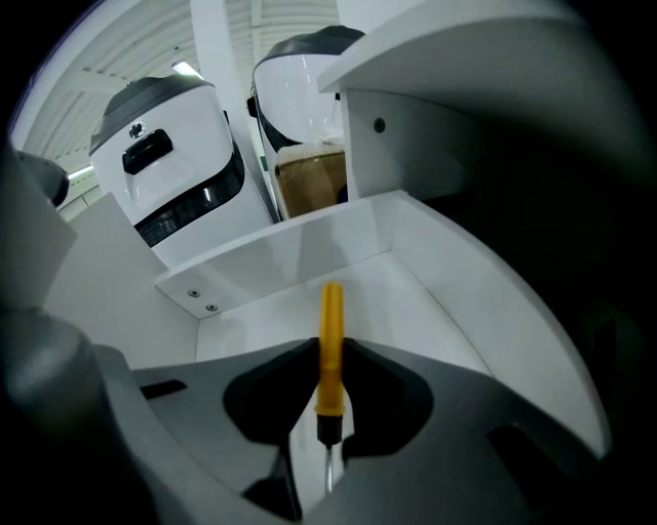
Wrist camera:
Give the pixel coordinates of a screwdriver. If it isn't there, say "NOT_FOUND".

(331,308)

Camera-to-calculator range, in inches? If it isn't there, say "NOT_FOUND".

NOT_FOUND

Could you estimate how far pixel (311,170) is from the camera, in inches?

About 10 inches from the camera.

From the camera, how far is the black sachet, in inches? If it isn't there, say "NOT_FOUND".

NOT_FOUND

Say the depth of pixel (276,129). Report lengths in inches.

17 inches or so.

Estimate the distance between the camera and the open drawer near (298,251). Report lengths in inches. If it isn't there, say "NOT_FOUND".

Depth: 7 inches.

